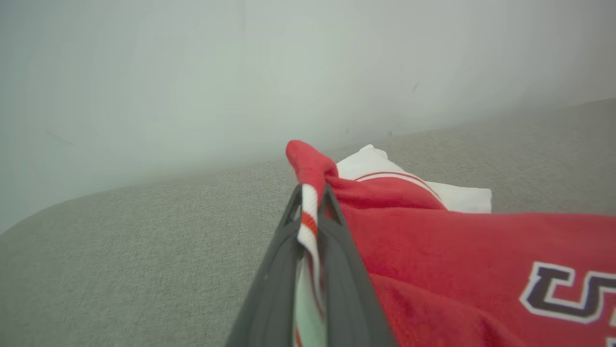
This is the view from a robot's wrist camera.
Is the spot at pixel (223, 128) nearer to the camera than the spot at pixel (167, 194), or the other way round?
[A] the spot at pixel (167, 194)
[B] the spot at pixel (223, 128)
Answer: A
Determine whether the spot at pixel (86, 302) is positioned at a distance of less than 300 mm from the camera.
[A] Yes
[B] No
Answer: A
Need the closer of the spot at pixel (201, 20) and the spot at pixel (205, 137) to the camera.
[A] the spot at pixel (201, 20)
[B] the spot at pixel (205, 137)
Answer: A
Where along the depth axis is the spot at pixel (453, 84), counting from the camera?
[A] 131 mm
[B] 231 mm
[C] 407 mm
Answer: C
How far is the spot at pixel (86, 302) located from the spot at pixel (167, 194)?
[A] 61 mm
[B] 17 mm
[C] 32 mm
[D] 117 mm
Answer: D
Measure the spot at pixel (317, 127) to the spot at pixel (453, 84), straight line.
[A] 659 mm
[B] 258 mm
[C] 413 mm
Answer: B
